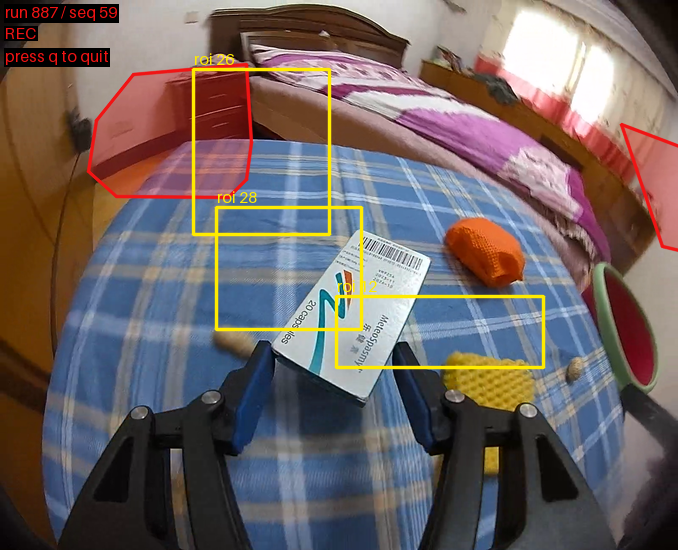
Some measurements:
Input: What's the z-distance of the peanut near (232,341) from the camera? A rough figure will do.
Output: Seen from the camera, the peanut near (232,341) lies at a depth of 0.14 m.
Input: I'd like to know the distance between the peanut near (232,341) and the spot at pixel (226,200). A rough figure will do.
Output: The segment joining the peanut near (232,341) and the spot at pixel (226,200) has a length of 0.15 m.
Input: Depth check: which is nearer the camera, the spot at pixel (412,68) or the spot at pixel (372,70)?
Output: Checking the spot at pixel (412,68) against the spot at pixel (372,70), the one with less depth is the spot at pixel (372,70).
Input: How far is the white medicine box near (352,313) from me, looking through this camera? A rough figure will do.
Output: The range from the camera to the white medicine box near (352,313) is 0.12 m.
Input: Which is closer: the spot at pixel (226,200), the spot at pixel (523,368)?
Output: In this photo, of the spot at pixel (226,200) and the spot at pixel (523,368), the one closer to the camera is the spot at pixel (523,368).
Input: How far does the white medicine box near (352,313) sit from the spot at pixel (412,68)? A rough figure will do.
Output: The distance from the spot at pixel (412,68) to the white medicine box near (352,313) is 3.53 m.
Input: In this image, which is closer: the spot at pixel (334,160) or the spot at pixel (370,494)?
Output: Comparing how far the spot at pixel (334,160) and the spot at pixel (370,494) are from the camera, the nearer is the spot at pixel (370,494).
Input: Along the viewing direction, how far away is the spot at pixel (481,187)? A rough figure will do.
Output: Seen from the camera, the spot at pixel (481,187) lies at a depth of 0.36 m.
